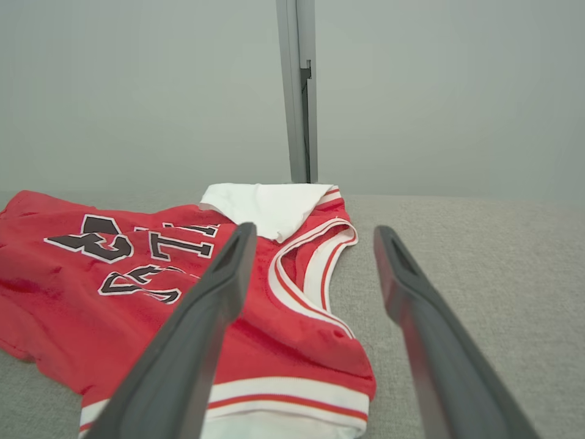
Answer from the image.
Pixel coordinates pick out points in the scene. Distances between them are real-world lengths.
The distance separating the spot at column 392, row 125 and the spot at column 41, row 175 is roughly 927 millimetres.
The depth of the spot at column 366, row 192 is 683 millimetres.
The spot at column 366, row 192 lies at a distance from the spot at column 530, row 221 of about 390 millimetres.
